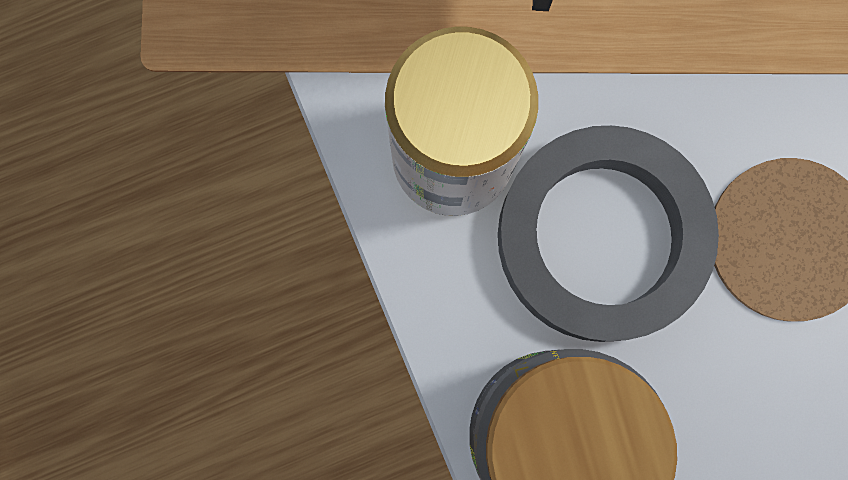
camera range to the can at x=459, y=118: 41.5cm
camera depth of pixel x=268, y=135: 140.6cm
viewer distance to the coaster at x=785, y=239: 52.8cm
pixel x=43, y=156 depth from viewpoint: 140.1cm
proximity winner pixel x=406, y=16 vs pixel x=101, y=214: Pixel x=406, y=16
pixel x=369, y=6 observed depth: 54.4cm
